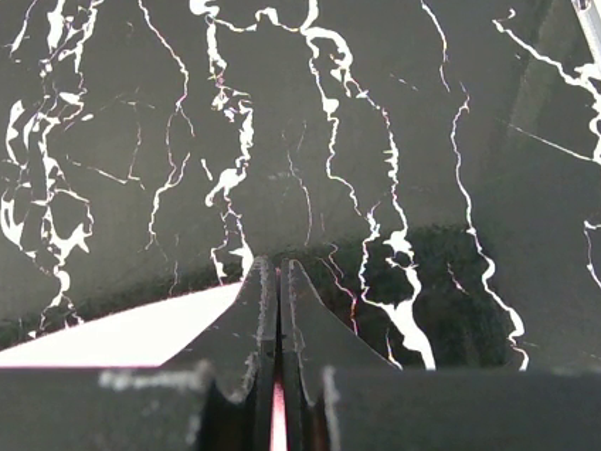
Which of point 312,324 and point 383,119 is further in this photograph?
point 383,119

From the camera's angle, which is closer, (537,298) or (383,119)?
(537,298)

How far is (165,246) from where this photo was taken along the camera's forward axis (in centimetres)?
25.4

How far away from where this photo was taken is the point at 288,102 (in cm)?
25.5

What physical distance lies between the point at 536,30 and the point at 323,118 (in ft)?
0.323

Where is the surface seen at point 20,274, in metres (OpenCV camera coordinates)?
(-0.137, 0.024, 0.268)

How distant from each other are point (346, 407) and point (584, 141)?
216 millimetres

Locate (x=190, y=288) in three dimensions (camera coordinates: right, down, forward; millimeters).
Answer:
(-49, 28, 247)

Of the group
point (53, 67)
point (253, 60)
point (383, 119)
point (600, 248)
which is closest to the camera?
point (600, 248)

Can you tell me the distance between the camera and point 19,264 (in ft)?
0.883

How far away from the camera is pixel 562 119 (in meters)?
0.226

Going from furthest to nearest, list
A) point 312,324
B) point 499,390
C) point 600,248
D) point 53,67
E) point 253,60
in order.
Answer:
point 53,67 > point 253,60 > point 600,248 > point 312,324 > point 499,390

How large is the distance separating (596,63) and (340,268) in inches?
5.34

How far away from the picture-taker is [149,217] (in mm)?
259

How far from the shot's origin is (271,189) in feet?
0.815

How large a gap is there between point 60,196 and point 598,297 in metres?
0.243

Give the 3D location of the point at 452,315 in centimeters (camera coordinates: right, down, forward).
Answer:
(5.9, 3.5, 22.0)

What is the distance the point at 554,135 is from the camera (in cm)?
22.6

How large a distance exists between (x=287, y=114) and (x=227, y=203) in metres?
0.049

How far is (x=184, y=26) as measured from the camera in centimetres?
27.8

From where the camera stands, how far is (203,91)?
0.877 feet

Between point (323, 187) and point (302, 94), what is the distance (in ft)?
0.153

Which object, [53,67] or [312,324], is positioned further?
[53,67]
